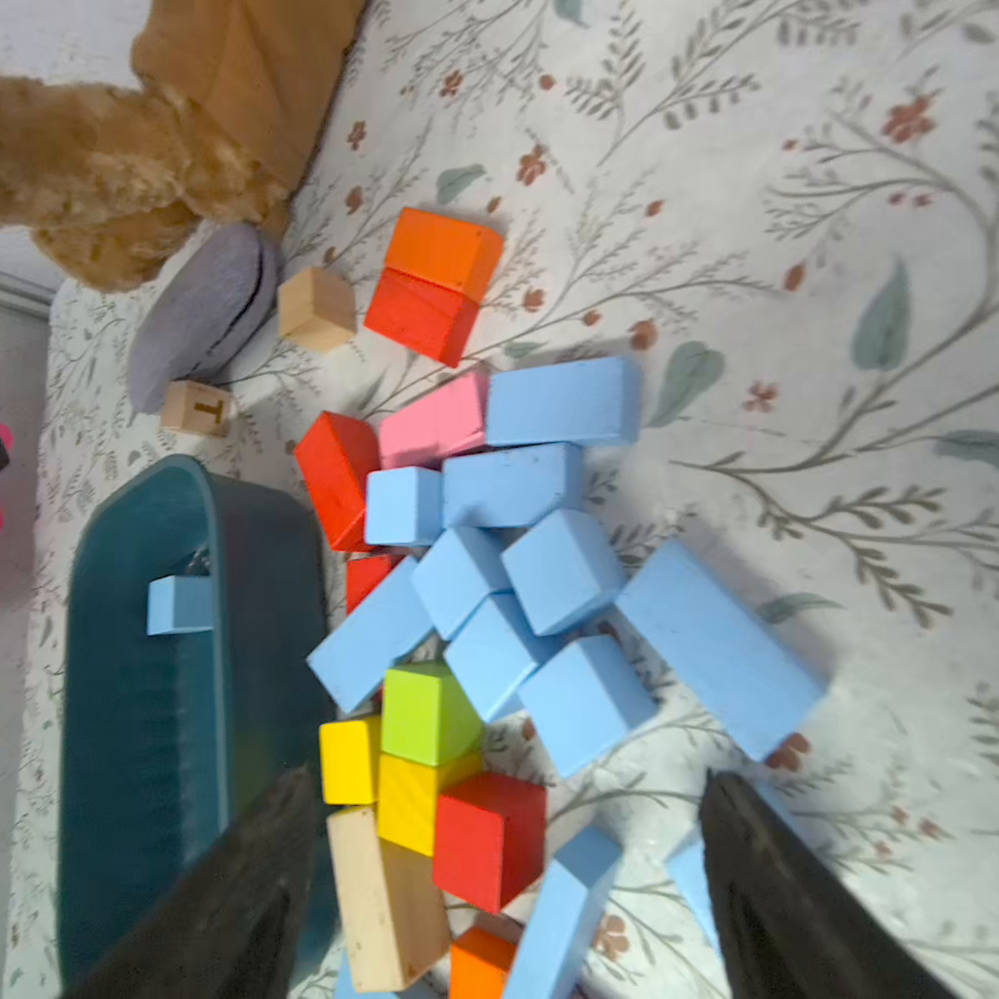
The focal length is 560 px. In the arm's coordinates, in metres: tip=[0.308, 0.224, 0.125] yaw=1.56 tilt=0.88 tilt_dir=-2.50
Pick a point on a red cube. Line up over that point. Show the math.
Red cube: pixel (484, 839)
Where the gripper would land: (715, 714)
Error right in the image ≈ -0.072 m
Error up in the image ≈ -0.042 m
Image right, in the arm's axes = (cos(yaw), sin(yaw)) = (cos(1.56), sin(1.56)) = (0.011, 1.000)
Image up, in the arm's axes = (-sin(yaw), cos(yaw)) = (-1.000, 0.011)
Move = error right × image right + error up × image up = -0.072 × (0.011, 1.000) + (-0.042) × (-1.000, 0.011) = (0.041, -0.072) m
New position = tip + move = (0.308, 0.224) + (0.041, -0.072) = (0.349, 0.152) m
Length of the move = √(0.041² + (-0.072)²) = 0.083 m
Lined up to begin with (within 0.02 m)? 0.083 ≥ 0.02, so no
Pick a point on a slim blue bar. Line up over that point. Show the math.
Slim blue bar: pixel (568, 900)
Where the gripper would land: (715, 714)
Error right in the image ≈ -0.040 m
Error up in the image ≈ -0.052 m
Image right, in the arm's axes = (cos(yaw), sin(yaw)) = (cos(1.56), sin(1.56)) = (0.011, 1.000)
Image up, in the arm's axes = (-sin(yaw), cos(yaw)) = (-1.000, 0.011)
Move = error right × image right + error up × image up = -0.040 × (0.011, 1.000) + (-0.052) × (-1.000, 0.011) = (0.052, -0.041) m
New position = tip + move = (0.308, 0.224) + (0.052, -0.041) = (0.360, 0.183) m
Length of the move = √(0.052² + (-0.041)²) = 0.066 m
Lined up to begin with (within 0.02 m)? 0.066 ≥ 0.02, so no
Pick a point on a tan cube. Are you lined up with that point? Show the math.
Tan cube: pixel (196, 407)
Where the gripper would land: (715, 714)
Error right in the image ≈ -0.311 m
Error up in the image ≈ 0.150 m
Image right, in the arm's axes = (cos(yaw), sin(yaw)) = (cos(1.56), sin(1.56)) = (0.011, 1.000)
Image up, in the arm's axes = (-sin(yaw), cos(yaw)) = (-1.000, 0.011)
Move = error right × image right + error up × image up = -0.311 × (0.011, 1.000) + 0.150 × (-1.000, 0.011) = (-0.153, -0.309) m
New position = tip + move = (0.308, 0.224) + (-0.153, -0.309) = (0.155, -0.085) m
Length of the move = √((-0.153)² + (-0.309)²) = 0.345 m
Lined up (within 0.02 m)? 0.345 ≥ 0.02, so no
